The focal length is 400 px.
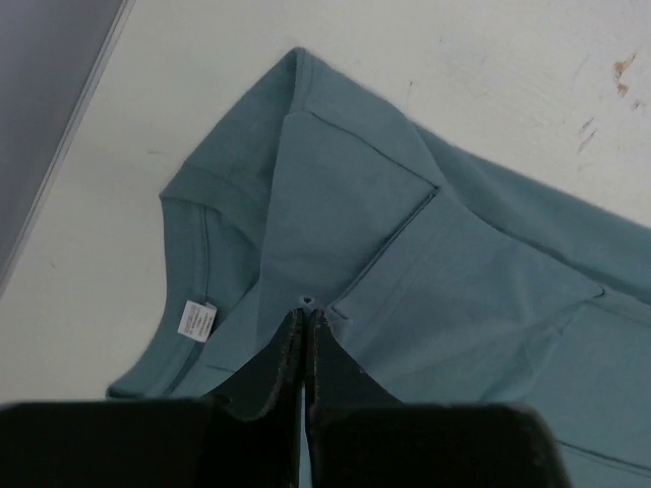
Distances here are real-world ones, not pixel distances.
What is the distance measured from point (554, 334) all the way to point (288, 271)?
19.6 cm

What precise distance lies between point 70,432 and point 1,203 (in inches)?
11.79

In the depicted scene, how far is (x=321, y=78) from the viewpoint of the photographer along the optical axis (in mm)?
251

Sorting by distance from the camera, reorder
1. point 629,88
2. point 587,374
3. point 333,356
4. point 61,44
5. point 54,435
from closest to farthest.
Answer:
point 54,435 → point 333,356 → point 61,44 → point 629,88 → point 587,374

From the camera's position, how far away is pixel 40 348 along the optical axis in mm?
272

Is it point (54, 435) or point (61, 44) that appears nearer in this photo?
point (54, 435)

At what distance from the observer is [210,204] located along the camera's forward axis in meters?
0.26

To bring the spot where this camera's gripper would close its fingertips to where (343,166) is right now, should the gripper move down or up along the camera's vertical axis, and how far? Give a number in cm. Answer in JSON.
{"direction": "up", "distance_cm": 7.7}

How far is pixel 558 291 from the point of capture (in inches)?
10.76

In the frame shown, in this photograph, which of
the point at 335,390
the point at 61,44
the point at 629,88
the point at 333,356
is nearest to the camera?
the point at 335,390

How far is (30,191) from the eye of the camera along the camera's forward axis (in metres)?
0.26

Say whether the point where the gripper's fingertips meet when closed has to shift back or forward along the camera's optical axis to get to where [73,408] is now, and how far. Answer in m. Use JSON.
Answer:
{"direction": "back", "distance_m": 0.115}

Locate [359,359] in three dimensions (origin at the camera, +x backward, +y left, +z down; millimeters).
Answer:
(-270, -19, 76)

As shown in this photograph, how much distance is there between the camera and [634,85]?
0.859 feet

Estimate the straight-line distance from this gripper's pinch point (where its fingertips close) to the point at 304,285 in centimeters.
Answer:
12.2

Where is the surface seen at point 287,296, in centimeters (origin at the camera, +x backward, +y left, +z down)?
(-27.0, 3.0, 3.3)

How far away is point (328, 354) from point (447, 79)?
221 mm

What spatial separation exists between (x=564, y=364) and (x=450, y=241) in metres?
0.13

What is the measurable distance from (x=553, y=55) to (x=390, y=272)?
17.8 centimetres

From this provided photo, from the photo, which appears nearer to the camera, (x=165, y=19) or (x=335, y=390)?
(x=335, y=390)

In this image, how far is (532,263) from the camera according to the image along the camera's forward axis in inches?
10.70

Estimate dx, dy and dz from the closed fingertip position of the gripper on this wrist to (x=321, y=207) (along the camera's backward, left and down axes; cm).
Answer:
(-11.2, -0.1, -5.0)

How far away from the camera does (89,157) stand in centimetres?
25.4

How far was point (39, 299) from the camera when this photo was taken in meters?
0.27

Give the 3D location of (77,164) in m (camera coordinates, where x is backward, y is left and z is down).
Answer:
(-0.254, 0.165, -0.054)

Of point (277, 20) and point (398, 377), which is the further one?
point (398, 377)

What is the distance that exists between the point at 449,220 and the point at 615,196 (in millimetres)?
119
